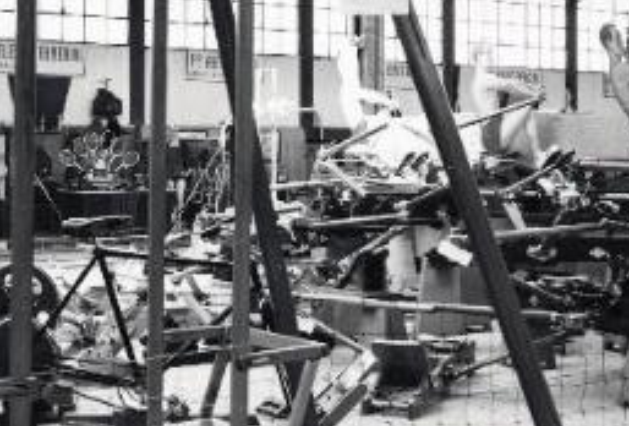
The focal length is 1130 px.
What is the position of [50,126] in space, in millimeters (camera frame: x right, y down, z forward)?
(-4322, -1417, 18160)

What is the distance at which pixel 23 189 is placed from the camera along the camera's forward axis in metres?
2.22

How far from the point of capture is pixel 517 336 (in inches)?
104

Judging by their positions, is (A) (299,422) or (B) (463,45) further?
(B) (463,45)

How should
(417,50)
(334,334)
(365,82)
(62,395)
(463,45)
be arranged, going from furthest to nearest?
(463,45)
(365,82)
(334,334)
(62,395)
(417,50)

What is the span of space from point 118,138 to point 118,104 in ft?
3.99

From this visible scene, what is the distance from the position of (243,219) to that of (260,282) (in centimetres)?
270

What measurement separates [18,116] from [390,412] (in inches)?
142

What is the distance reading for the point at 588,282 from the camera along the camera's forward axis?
5.77 meters

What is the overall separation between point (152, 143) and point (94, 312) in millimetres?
4125

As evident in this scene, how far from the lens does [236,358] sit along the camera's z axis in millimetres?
2658

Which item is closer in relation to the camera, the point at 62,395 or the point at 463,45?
the point at 62,395

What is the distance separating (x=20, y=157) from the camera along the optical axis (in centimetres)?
223

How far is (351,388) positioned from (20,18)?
2602 mm

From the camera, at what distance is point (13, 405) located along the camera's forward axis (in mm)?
2239

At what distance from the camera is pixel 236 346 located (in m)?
2.69

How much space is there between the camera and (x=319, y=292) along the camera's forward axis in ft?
18.0

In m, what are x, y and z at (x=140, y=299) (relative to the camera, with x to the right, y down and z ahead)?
(-0.96, 0.48, 6.21)

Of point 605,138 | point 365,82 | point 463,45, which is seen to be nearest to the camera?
point 365,82

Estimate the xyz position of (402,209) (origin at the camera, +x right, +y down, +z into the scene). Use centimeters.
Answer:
(40, -2, 520)

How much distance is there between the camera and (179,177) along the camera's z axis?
17449mm

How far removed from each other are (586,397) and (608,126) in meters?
14.6
